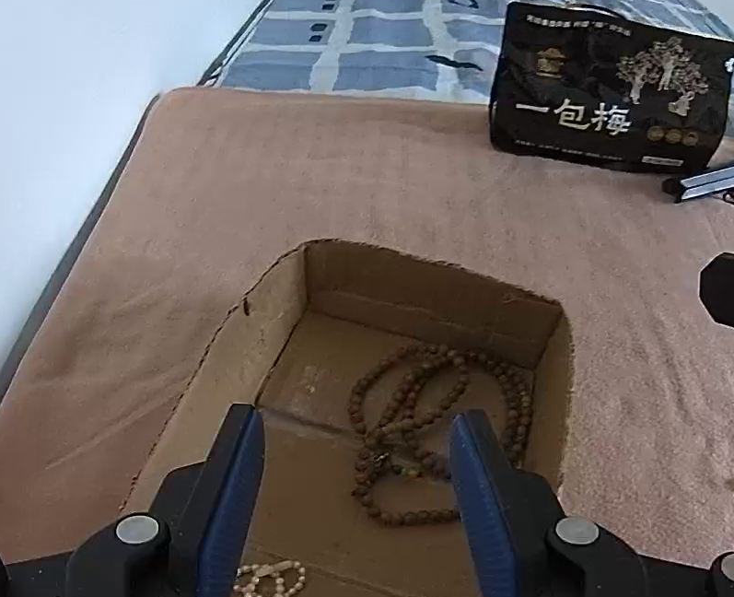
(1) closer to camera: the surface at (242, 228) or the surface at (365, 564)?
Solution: the surface at (365, 564)
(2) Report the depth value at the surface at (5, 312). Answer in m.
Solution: approximately 0.343 meters
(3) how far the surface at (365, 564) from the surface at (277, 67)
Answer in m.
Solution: approximately 0.603 meters
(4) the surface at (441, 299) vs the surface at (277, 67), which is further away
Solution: the surface at (277, 67)
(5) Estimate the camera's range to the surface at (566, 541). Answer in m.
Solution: approximately 0.071 meters
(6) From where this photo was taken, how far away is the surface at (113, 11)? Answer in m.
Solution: approximately 0.435 meters
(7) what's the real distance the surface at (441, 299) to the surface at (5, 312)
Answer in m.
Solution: approximately 0.300 meters
